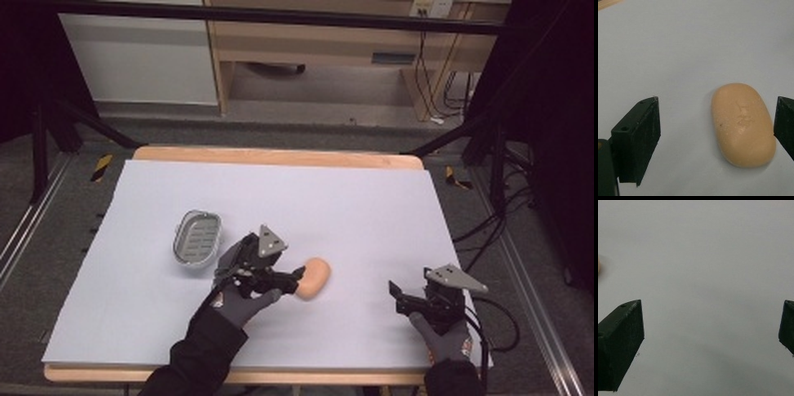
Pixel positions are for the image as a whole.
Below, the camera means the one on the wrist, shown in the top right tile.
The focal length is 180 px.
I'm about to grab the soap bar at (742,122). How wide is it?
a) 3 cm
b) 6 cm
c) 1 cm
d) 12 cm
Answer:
b)
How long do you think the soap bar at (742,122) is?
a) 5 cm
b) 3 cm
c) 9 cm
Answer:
c)
